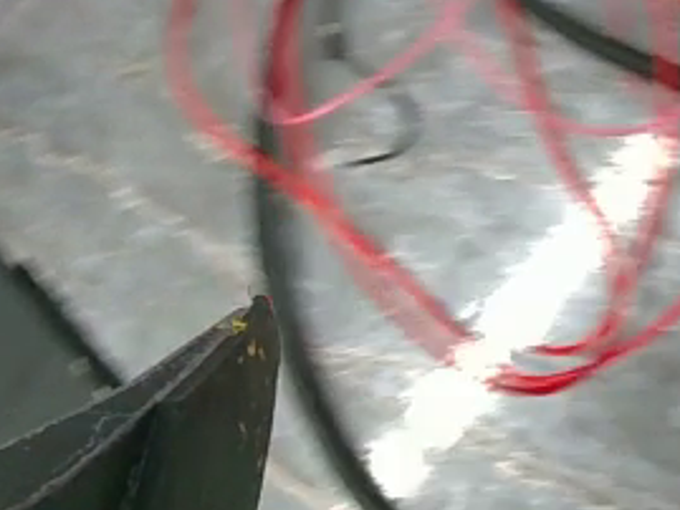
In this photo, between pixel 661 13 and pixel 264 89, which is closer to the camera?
pixel 661 13

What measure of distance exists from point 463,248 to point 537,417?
0.045 m

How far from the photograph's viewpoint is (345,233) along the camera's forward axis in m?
0.260

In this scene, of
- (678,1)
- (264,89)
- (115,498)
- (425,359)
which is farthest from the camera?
(264,89)

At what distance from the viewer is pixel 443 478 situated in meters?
0.241

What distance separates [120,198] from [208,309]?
45 millimetres

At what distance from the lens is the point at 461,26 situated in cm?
24.9

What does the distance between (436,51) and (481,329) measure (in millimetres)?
72

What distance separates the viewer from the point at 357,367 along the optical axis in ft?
0.837

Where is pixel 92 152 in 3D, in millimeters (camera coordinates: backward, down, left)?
(-303, -30, 71)

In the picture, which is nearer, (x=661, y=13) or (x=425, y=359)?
(x=661, y=13)

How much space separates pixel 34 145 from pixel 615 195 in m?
0.180

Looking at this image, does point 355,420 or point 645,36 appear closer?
point 645,36

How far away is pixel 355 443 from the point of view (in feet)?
0.832

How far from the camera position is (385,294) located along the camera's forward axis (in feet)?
0.829

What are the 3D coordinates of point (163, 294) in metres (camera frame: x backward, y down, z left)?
(-0.286, 0.010, 0.047)

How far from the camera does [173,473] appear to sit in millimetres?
108

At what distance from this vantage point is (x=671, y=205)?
219mm

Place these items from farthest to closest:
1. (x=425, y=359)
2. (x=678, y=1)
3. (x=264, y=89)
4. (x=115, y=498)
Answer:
(x=264, y=89)
(x=425, y=359)
(x=678, y=1)
(x=115, y=498)

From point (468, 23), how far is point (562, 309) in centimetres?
7.7

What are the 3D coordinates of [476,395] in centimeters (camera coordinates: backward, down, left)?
(-23.9, 3.4, -3.3)

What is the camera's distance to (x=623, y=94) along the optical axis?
0.227m

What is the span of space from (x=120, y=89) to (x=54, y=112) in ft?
0.081
